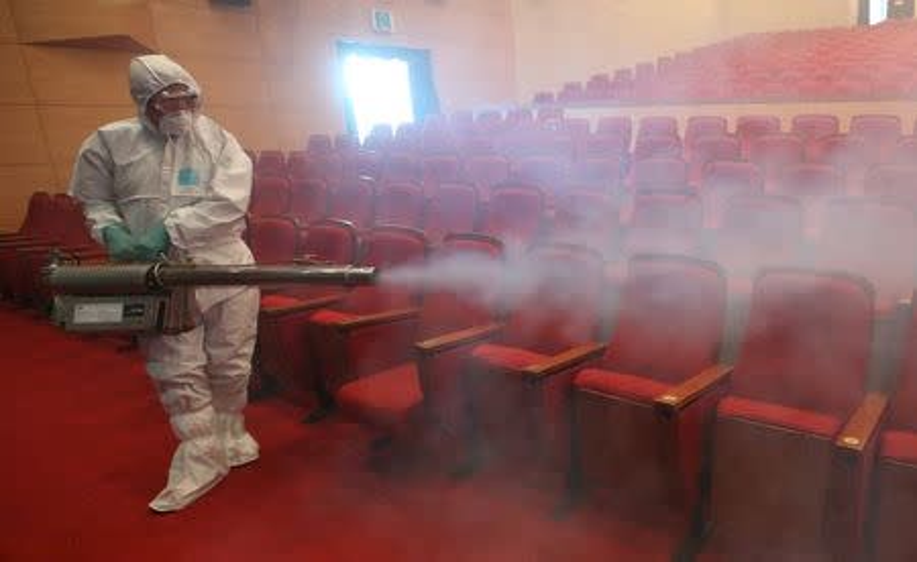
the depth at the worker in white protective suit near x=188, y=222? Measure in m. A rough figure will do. about 2.9 metres
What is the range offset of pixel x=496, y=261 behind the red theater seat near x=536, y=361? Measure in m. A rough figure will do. about 0.5 metres
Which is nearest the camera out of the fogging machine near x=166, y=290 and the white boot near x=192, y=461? the fogging machine
